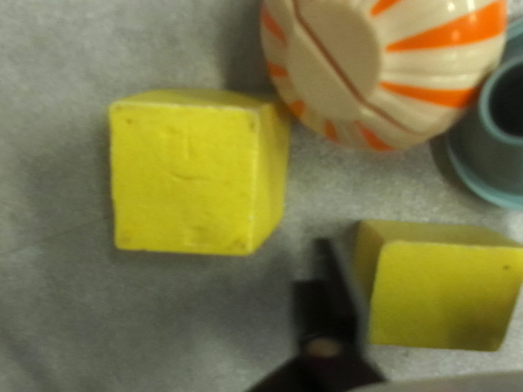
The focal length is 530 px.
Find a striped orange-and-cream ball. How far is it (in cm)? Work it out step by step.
Location: (384, 55)
Opposite edges: (268, 70), (493, 70)
Span in the image = 493 - 268 = 225 px
True span ≈ 4.7 cm
Depth = focal length * true span / span in the image = 530 * 4.7 / 225 = 11.1 cm
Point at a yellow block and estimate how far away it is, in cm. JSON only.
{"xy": [199, 138], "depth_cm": 13.0}
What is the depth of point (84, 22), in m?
0.145
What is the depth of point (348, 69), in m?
0.107
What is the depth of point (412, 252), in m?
0.137
